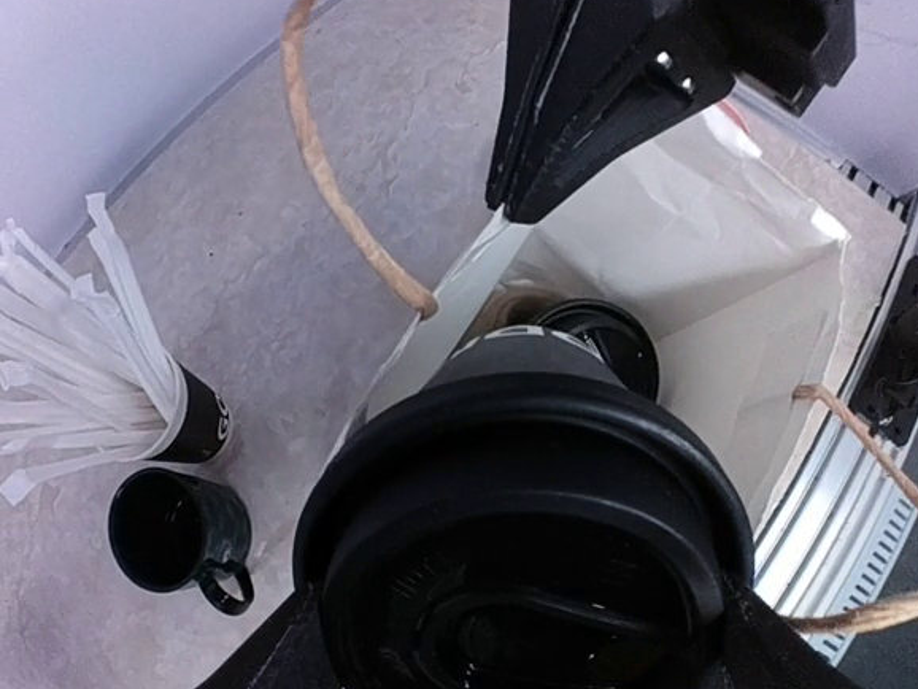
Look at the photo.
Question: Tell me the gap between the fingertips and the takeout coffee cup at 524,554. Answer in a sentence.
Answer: Right now, the takeout coffee cup at 524,554 is 23 millimeters from the gripper tips.

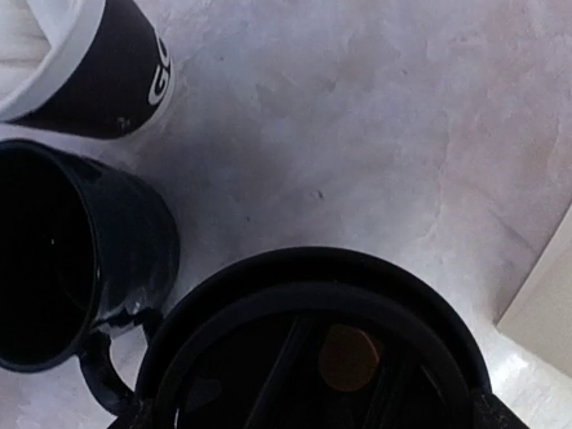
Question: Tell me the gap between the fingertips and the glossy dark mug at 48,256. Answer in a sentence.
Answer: Right now, the glossy dark mug at 48,256 is 181 millimeters from the gripper tips.

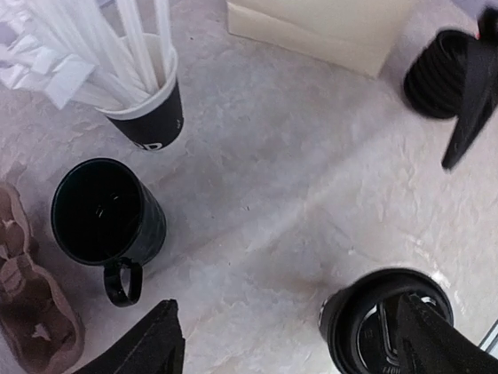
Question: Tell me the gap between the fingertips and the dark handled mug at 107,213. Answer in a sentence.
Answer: Right now, the dark handled mug at 107,213 is 263 millimeters from the gripper tips.

